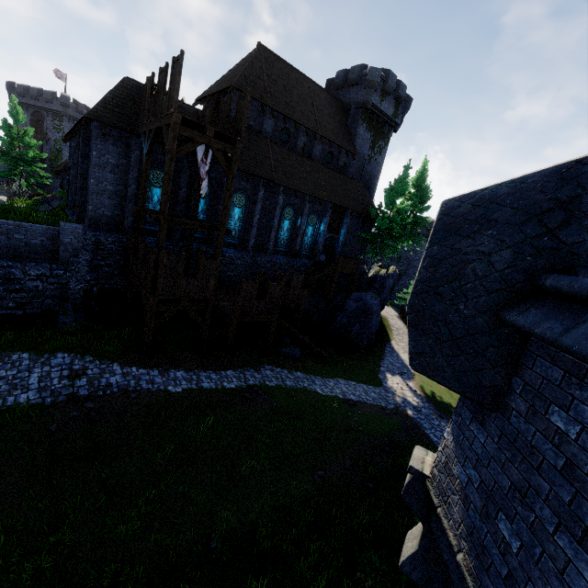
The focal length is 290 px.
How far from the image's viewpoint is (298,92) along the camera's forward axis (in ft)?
91.2

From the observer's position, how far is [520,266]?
2.49 metres

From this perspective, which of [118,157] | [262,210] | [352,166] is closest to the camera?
[118,157]

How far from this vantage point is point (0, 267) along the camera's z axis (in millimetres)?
14406

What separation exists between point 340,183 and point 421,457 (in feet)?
97.5

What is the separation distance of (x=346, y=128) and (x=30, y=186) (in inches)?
1284

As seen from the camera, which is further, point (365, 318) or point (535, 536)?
point (365, 318)

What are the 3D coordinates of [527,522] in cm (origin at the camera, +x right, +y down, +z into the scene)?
(164, 160, 206)

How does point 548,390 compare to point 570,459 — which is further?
point 548,390

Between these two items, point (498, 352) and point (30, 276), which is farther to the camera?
point (30, 276)

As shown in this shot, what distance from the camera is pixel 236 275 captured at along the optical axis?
23828mm

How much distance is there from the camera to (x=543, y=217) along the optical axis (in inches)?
94.0

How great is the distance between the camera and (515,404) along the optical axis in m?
2.41

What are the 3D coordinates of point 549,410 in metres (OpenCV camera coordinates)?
(1.83, 0.83, 2.10)

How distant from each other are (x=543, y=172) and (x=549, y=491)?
237 cm

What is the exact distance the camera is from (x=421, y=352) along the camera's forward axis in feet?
10.2

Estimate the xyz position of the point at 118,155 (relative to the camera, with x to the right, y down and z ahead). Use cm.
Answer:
(-1022, -808, 1717)

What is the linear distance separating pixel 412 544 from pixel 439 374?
2.42 metres

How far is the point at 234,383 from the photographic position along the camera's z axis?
1539 centimetres

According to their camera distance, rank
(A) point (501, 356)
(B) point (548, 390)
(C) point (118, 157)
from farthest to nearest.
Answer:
(C) point (118, 157)
(A) point (501, 356)
(B) point (548, 390)

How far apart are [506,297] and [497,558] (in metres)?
2.03

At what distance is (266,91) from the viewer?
24688mm

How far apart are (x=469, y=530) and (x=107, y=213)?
21.0 metres
